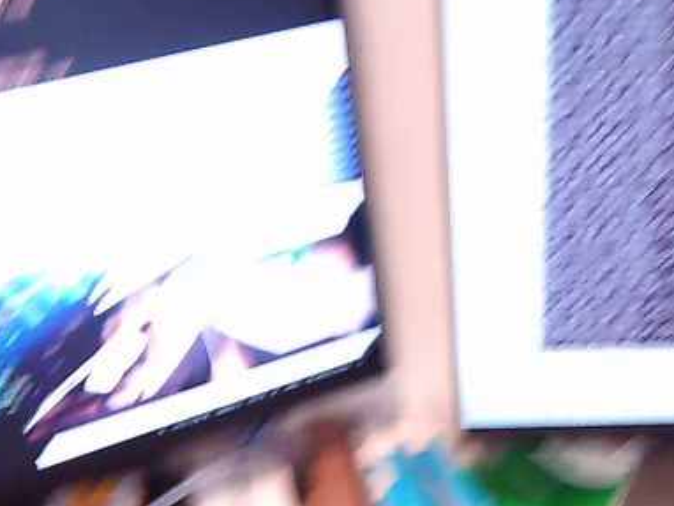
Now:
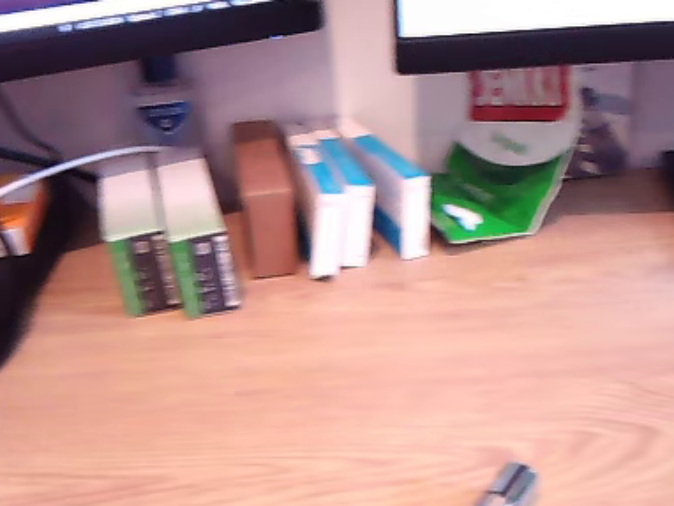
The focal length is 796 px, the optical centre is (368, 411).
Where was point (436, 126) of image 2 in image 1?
hidden
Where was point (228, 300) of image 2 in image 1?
out of view
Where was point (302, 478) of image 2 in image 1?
out of view
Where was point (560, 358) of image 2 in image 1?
out of view
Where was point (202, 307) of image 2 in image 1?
out of view
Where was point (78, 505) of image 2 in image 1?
out of view
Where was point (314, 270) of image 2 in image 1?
out of view
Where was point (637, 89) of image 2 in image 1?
out of view
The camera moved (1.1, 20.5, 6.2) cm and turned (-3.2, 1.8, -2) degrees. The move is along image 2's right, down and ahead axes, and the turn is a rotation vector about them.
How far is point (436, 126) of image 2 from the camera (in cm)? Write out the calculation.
In image 1: hidden, so can't triangulate
Depth by eye ≈ 59.4 cm
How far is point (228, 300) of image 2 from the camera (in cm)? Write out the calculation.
In image 1: out of view, so can't triangulate
Depth by eye ≈ 46.2 cm
